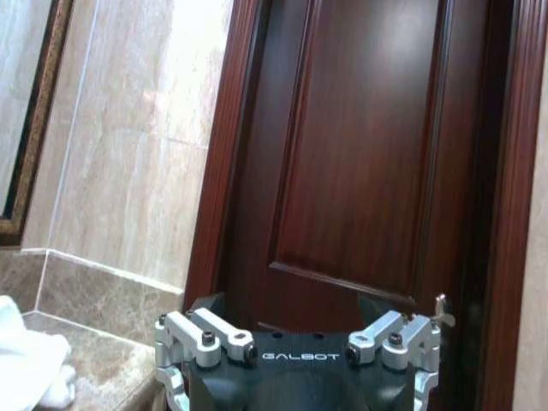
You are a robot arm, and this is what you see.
- From this vantage point, how far off is the surface at (50,155)?
- 0.723 m.
- What distance separates the surface at (125,116) from the camera?
- 0.777 m.
- What distance is the surface at (217,69) from the camera at?
- 0.787 m.
- How far away does the surface at (134,145) sit from the point where this was shot?
- 0.770 m.
- Let me know whether the surface at (282,100) is farther from the camera than 0.5 m.
- Yes.
- How much is the distance from the surface at (50,155) to the surface at (18,259)?
- 0.205 m.
